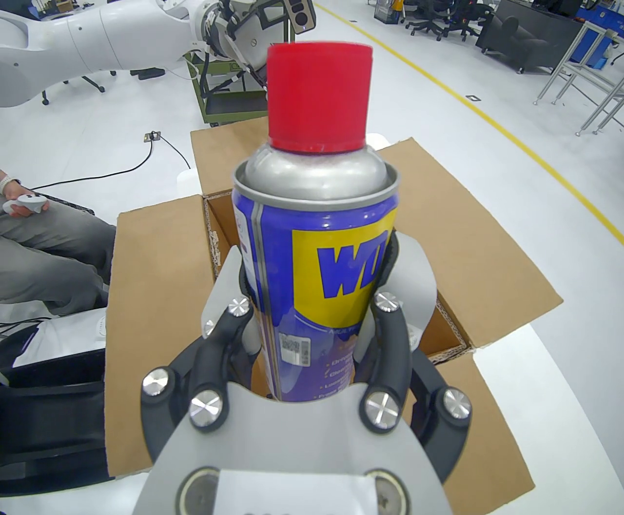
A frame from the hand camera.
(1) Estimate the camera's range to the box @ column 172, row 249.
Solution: 28.6 cm
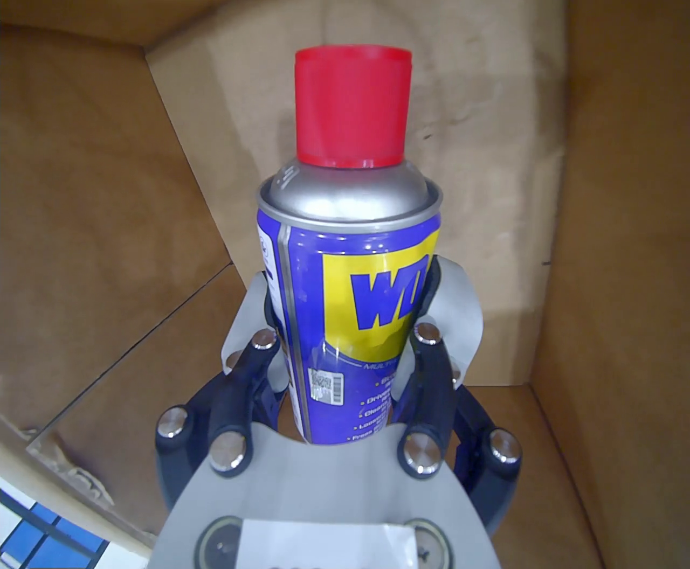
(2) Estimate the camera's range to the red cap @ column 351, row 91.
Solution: 6.1 cm
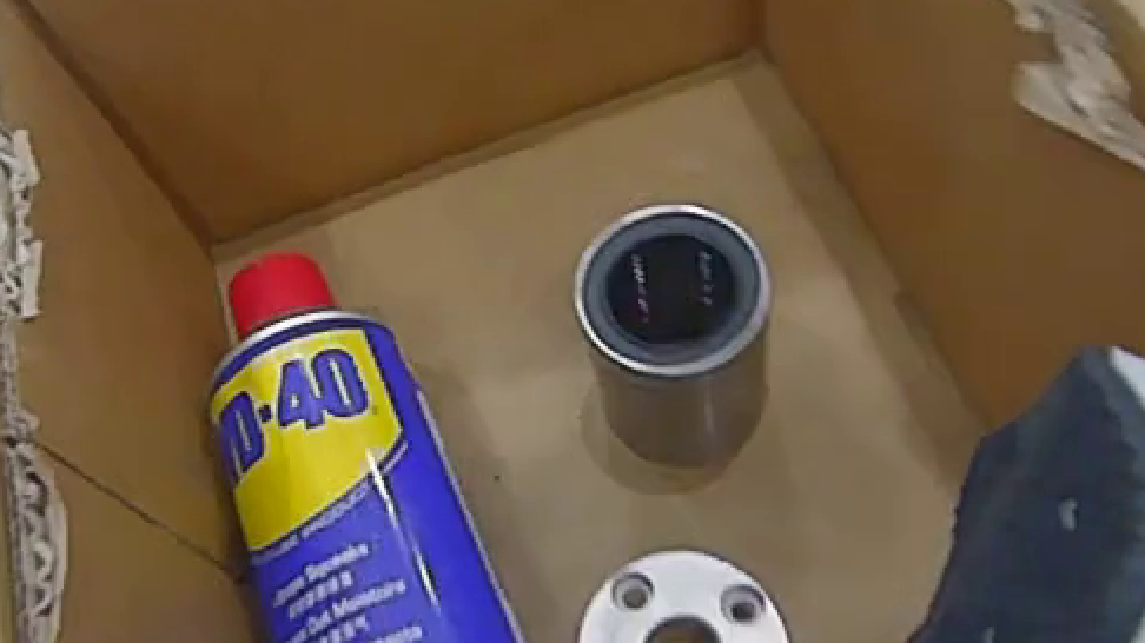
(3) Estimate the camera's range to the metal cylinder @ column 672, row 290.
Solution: 31.8 cm
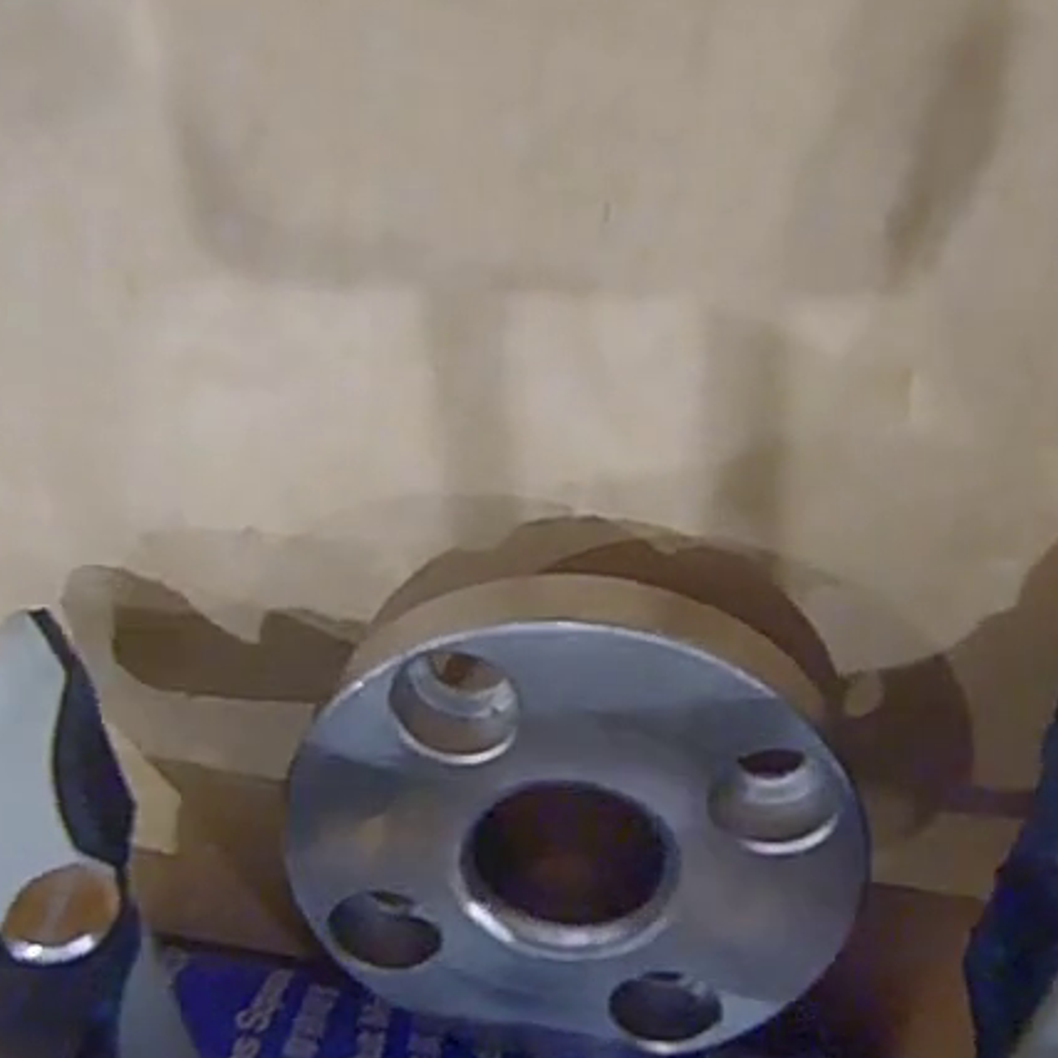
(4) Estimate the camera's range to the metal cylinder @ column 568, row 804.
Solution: 11.6 cm
